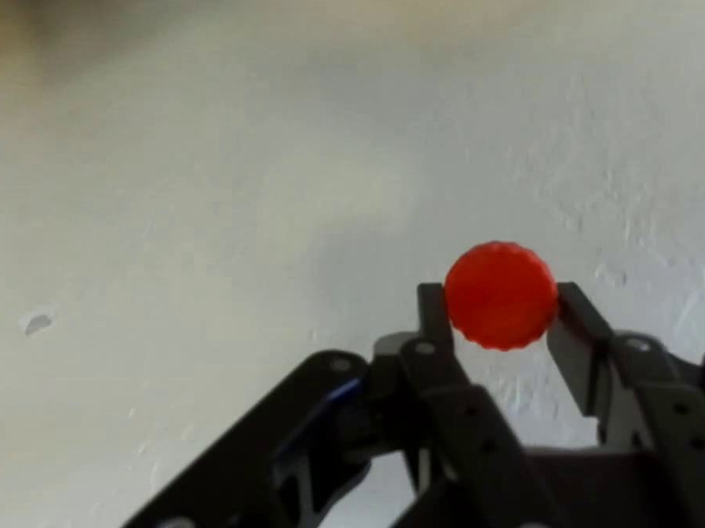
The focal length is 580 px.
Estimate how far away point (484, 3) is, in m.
0.312
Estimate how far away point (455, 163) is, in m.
0.265
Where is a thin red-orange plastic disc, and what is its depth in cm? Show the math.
Pixel: (501, 295)
Edge pixels: (445, 296), (557, 296)
Size in the image = 557 - 445 = 112 px
True size ≈ 3.0 cm
Distance from the camera = focal length · true size / size in the image = 580 · 3.0 / 112 = 15.5 cm
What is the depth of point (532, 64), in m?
0.285
